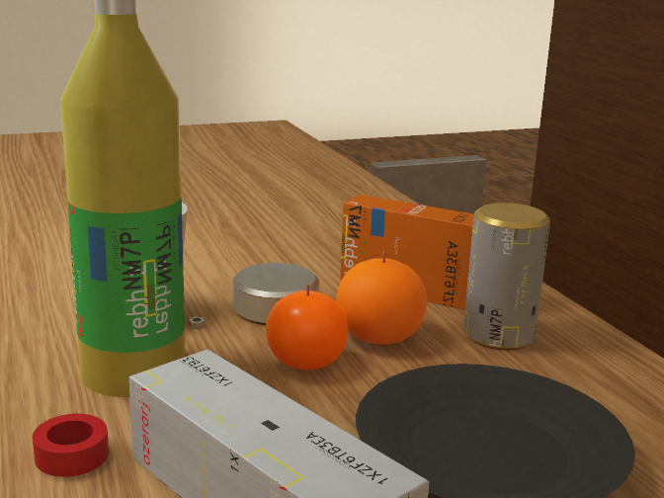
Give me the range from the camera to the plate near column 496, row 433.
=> About 66.1 cm.
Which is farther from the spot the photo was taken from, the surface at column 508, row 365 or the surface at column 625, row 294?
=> The surface at column 625, row 294 sits farther back.
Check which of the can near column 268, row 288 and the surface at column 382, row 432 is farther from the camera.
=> The more distant is the can near column 268, row 288.
